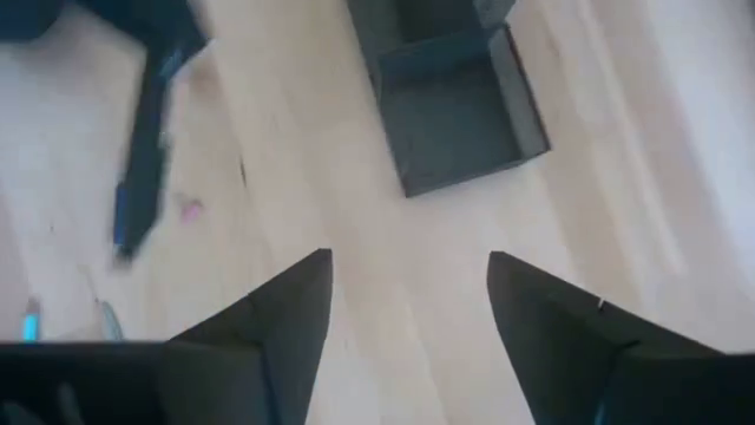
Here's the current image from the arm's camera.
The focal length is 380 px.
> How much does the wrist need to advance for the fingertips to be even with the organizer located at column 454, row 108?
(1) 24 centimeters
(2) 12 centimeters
1
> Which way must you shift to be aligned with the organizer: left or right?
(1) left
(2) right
2
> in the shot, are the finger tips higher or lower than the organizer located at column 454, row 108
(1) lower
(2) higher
1
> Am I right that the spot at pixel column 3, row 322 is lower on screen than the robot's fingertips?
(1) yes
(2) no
1
